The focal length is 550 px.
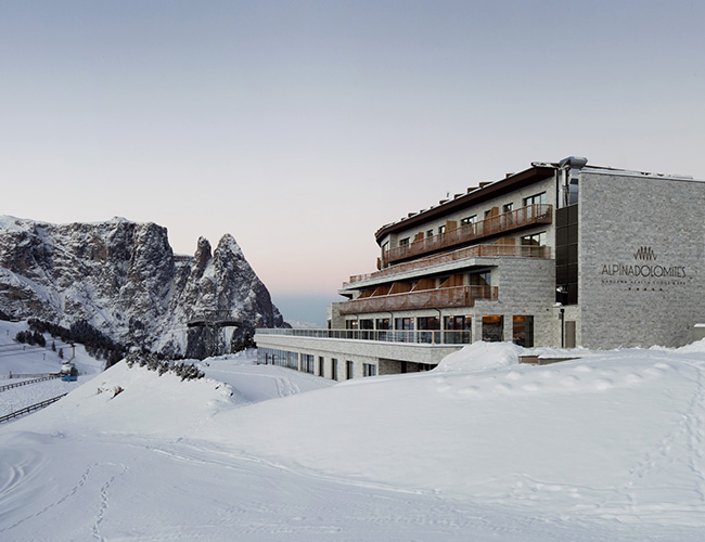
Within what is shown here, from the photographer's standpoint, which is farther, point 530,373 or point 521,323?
point 521,323

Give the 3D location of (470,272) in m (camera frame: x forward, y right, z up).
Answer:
(33.47, 7.20, -0.10)

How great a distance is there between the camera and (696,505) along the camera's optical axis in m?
9.45

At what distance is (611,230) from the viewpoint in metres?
30.3

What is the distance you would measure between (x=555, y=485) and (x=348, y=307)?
38.6 metres

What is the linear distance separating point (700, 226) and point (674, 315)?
18.5 ft

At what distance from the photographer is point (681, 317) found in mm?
31250

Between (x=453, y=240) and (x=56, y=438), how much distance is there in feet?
88.0

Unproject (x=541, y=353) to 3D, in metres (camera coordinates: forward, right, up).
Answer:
(25.25, 8.74, -3.83)

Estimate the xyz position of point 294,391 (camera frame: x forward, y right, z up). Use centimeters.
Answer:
(3478, -369, -769)

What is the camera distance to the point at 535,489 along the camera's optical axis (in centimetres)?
1122

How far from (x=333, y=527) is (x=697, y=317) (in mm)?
29821

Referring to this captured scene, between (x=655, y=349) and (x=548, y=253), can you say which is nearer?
(x=655, y=349)

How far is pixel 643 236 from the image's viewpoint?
30.8 m

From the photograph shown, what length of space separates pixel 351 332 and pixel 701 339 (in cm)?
2100

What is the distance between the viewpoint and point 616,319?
30.0 m

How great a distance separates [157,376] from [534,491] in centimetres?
3024

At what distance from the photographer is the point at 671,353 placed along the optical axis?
22078mm

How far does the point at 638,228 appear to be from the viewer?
30797mm

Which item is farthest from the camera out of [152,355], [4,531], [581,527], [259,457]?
[152,355]

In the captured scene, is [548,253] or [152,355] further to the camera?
[152,355]

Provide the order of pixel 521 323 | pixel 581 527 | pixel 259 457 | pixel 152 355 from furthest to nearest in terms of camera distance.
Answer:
1. pixel 152 355
2. pixel 521 323
3. pixel 259 457
4. pixel 581 527

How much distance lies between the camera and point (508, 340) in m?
30.5
